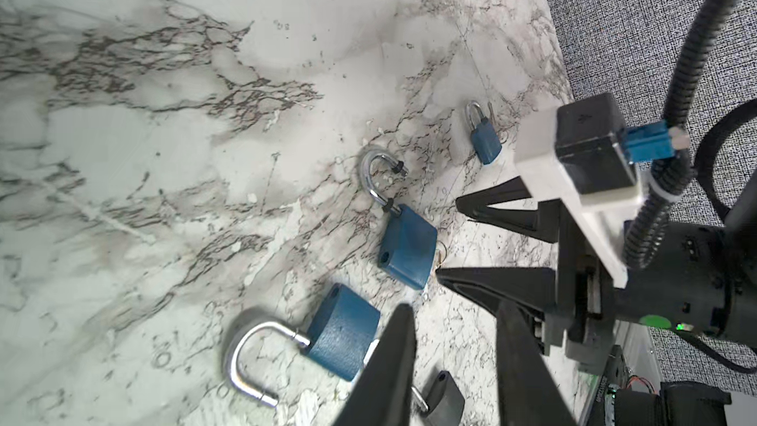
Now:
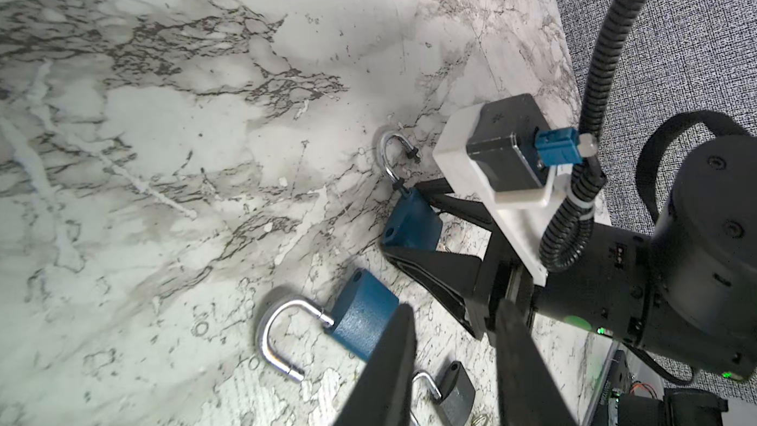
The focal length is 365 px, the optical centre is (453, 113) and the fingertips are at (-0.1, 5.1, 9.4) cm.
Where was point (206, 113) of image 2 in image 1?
[164, 130]
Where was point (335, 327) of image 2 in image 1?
[311, 347]
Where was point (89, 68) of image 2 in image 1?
[28, 89]
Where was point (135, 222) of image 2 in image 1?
[85, 252]
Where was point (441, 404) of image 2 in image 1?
[428, 416]
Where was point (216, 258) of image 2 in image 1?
[177, 284]
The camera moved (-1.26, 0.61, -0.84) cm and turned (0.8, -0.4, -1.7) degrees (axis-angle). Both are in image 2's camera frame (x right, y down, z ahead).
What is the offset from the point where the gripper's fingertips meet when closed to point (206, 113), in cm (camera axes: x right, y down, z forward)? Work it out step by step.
Same point in image 1: (164, 130)
Lens distortion: small
With the camera's turn undone = (164, 130) rotated by (-0.8, 0.4, 1.7) degrees = (168, 126)
Disparity in x = 168 − 206 = -38 px
Pixels from centre = 168 − 453 = -285 px
Depth = (focal length × move right − pixels from centre × move ahead) / disparity = (365 × (-1.26) − (-285) × (-0.84)) / (-38) = (-459.9 − 239.4) / (-38) = -699.3 / (-38) = 18.4 cm
Right of the camera = (x − centre x) × depth / focal length = (206 − 453) × 18.4 / 365 = -12.5 cm
Down from the camera = (y − centre y) × depth / focal length = (113 − 113) × 18.4 / 365 = 0.0 cm
Offset = (right, down, depth) − fingertips = (-12.5, 0.0, 18.4) − (-0.1, 5.1, 9.4) = (-12.4, -5.1, 9.0) cm
Between the fingers? no
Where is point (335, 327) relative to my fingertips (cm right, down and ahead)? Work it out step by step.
Same point in image 1: (311, 347)
Lens distortion: small
With the camera's turn undone = (311, 347) rotated by (-0.8, 0.4, 1.7) degrees = (306, 349)
Disparity in x = 306 − 335 = -29 px
Pixels from centre = 306 − 453 = -147 px
Depth = (focal length × move right − pixels from centre × move ahead) / disparity = (365 × (-1.26) − (-147) × (-0.84)) / (-29) = (-459.9 − 123.48) / (-29) = -583.38 / (-29) = 20.1 cm
Right of the camera ≈ -6.5 cm
Down from the camera ≈ 11.0 cm
Offset = (right, down, depth) − fingertips = (-6.5, 11.0, 20.1) − (-0.1, 5.1, 9.4) = (-6.4, 5.9, 10.7) cm
Between the fingers? no
